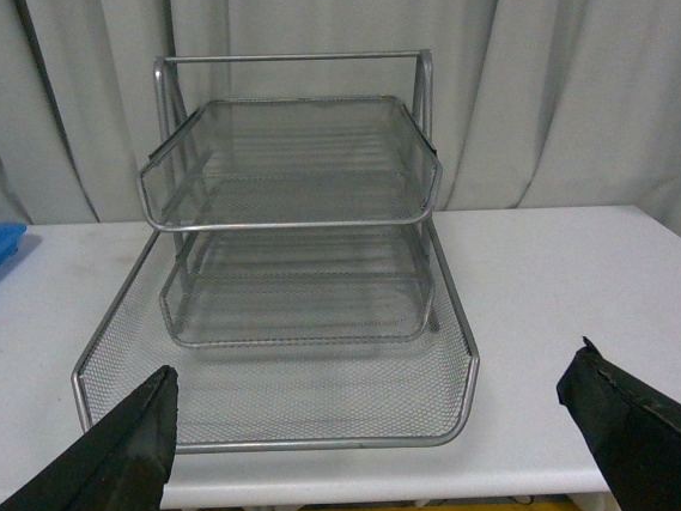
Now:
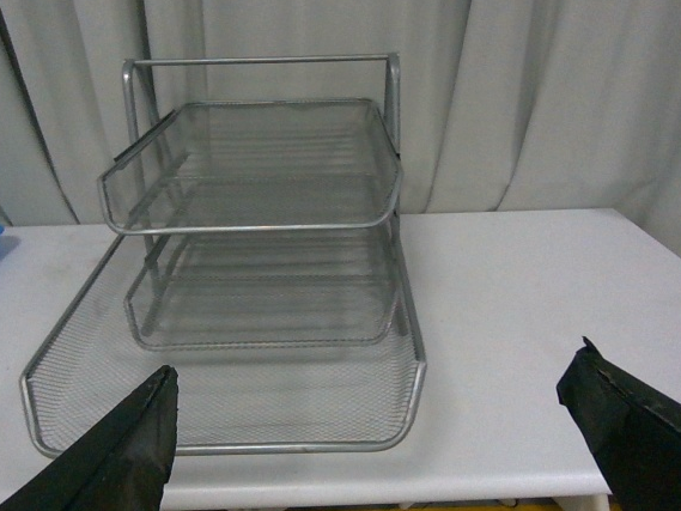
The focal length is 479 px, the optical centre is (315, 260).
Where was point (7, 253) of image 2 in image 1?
[30, 251]
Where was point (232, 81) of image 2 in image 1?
[256, 79]
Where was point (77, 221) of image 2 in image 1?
[97, 220]
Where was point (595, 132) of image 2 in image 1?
[618, 129]
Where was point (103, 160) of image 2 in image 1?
[125, 159]
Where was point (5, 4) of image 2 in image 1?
[32, 2]
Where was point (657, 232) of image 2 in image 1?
[679, 229]
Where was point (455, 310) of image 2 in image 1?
[484, 307]
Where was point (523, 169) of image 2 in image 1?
[546, 166]
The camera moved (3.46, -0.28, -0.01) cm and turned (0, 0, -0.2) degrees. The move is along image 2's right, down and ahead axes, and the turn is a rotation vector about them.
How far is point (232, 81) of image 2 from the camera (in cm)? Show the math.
In image 1: (256, 79)
Lens distortion: small
Without the rotation = (256, 79) rotated by (0, 0, 0.2) degrees = (257, 79)
Parallax in x = 257 - 232 = 25 px
Pixels from centre = 257 - 315 = -58 px
Depth = (focal length * move right - pixels from centre * move ahead) / parallax = (479 * 3.46 - (-58) * (-0.01)) / 25 = (1657.34 - 0.58) / 25 = 1656.76 / 25 = 66.3 cm
